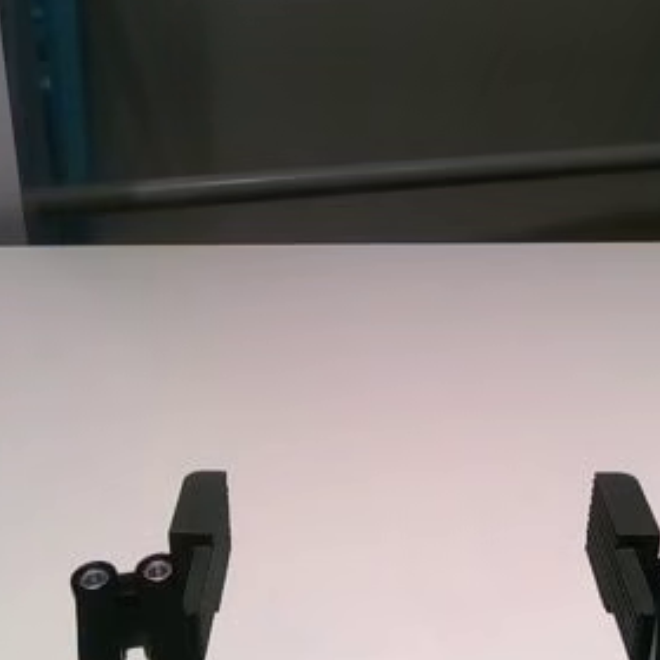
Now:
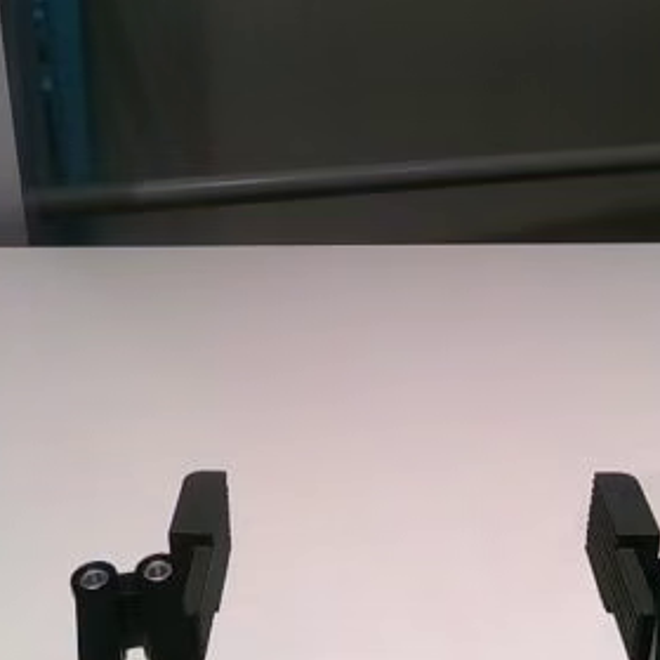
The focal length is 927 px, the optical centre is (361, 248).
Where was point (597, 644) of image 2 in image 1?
[597, 645]
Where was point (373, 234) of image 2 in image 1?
[372, 234]
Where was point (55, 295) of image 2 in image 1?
[53, 295]
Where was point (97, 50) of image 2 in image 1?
[96, 50]
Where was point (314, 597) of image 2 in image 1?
[313, 598]
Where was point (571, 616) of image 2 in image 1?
[572, 617]
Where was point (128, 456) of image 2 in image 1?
[126, 456]
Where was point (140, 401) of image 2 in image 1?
[138, 401]
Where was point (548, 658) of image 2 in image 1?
out of view
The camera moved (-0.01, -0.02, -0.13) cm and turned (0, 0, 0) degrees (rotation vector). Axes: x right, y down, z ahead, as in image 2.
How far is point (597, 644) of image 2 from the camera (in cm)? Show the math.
Same point in image 1: (597, 645)
Lens distortion: small
Without the rotation = (597, 645) rotated by (0, 0, 0) degrees = (597, 645)
Parallax in y = 645 - 644 = 1 px, too small to triangulate
Estimated depth ~ 26.1 cm
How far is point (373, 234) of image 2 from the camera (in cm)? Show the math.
Same point in image 1: (372, 234)
Lens distortion: small
Without the rotation = (372, 234) rotated by (0, 0, 0) degrees = (372, 234)
Parallax in x = 372 - 373 = -1 px, too small to triangulate
Estimated depth ~ 99.8 cm
